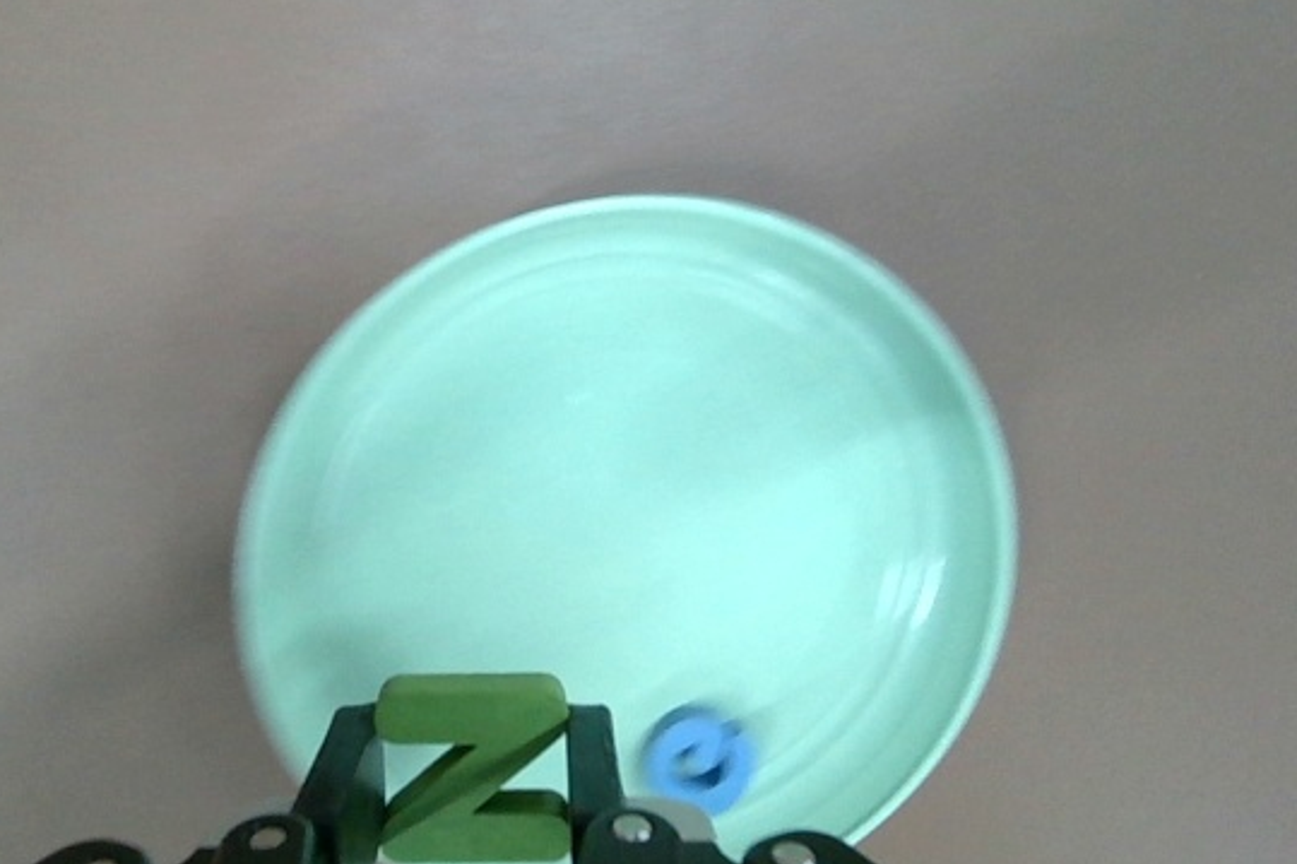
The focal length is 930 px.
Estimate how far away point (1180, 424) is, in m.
0.265
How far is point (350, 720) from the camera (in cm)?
15.1
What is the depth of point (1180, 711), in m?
0.286
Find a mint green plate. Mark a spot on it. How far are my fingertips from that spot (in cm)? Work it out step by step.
Where the fingertips would meet: pixel (471, 754), depth ≈ 16.4 cm
Mint green plate: pixel (648, 448), depth ≈ 25.0 cm
Forward = object depth - fingertip depth = 25.0 - 16.4 = 8.6 cm
Right of the fingertips ≈ 4.2 cm
Down from the fingertips ≈ -5.1 cm
Straight-line distance = sqrt(forward^2 + right^2 + down^2) = sqrt(8.6^2 + 4.2^2 + (-5.1)^2) = 10.8 cm
